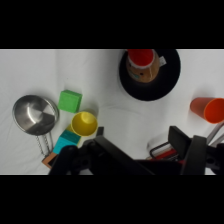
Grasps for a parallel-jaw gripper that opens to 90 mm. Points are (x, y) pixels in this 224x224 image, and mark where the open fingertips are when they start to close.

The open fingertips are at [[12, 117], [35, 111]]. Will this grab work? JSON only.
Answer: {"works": true}

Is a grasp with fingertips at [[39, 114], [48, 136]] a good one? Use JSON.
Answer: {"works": true}

